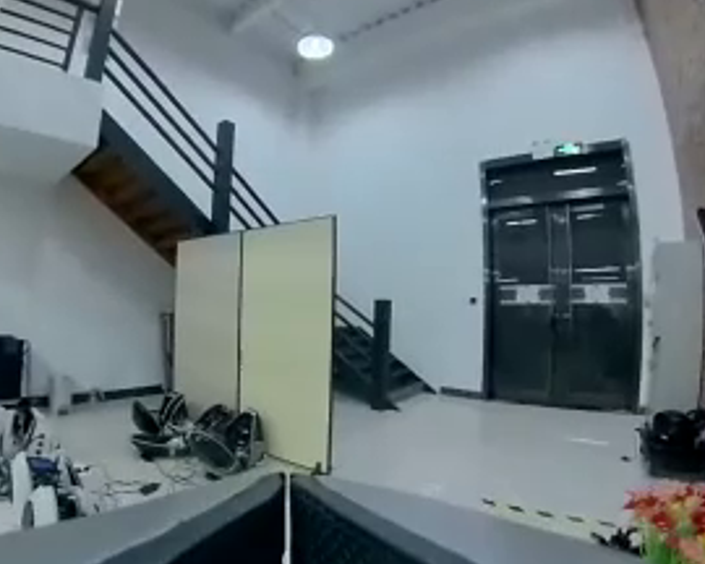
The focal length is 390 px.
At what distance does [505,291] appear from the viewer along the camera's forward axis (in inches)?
203.26

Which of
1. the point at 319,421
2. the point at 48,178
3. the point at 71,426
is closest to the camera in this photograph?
the point at 319,421

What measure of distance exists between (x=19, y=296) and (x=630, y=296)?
688.8 cm

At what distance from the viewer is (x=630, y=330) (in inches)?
169.43

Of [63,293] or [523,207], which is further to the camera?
[523,207]

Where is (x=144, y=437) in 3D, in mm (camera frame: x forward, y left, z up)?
(2682, 1598, -1231)

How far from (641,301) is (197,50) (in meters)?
6.754

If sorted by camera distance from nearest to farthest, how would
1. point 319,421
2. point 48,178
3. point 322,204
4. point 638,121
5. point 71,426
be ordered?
point 319,421, point 71,426, point 48,178, point 638,121, point 322,204

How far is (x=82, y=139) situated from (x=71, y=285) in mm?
1863

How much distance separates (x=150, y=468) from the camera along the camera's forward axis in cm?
234.0

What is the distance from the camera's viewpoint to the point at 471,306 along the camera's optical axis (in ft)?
17.600

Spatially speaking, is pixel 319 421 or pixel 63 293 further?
pixel 63 293

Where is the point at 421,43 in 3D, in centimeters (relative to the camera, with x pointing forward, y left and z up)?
(582.2, -119.1, 381.0)

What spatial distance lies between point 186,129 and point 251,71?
2.103 meters

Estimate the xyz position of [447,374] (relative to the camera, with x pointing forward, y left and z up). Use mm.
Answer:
(5468, -1354, -1292)

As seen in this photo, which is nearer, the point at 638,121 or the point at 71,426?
the point at 71,426

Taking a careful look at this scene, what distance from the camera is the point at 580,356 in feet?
15.115

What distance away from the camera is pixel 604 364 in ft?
14.594

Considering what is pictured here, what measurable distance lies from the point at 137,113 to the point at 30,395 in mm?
3412

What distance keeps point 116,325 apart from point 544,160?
5809mm

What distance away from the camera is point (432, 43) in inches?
228.16

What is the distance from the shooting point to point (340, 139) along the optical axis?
663.1 cm

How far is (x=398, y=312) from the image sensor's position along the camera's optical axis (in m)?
5.907
